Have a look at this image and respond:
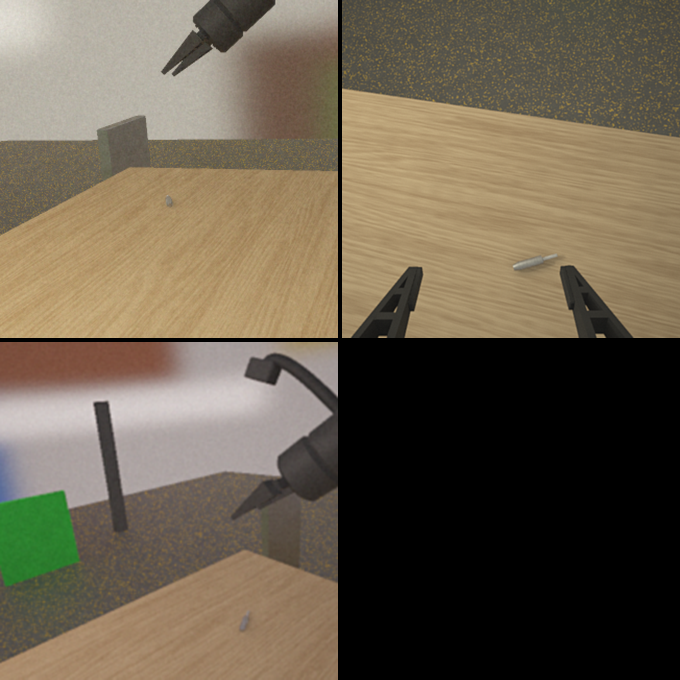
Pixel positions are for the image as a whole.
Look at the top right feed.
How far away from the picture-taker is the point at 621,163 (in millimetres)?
388

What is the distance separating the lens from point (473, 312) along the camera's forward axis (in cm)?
33.1

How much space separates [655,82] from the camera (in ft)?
4.606

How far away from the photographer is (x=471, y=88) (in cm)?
145.0

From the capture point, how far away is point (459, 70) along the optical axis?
1.497m

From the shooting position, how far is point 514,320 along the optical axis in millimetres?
326

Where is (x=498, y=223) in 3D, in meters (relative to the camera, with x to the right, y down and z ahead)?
(-0.015, 0.066, 0.367)

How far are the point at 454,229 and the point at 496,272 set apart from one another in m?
0.072

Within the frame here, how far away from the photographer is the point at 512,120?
1.380 ft

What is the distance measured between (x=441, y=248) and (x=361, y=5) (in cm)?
189.2

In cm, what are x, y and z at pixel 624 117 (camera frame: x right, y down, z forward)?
(49.5, -22.6, 134.5)

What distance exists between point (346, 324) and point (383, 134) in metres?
0.244

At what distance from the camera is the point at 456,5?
167.0 cm

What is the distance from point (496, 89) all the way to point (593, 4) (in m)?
0.721
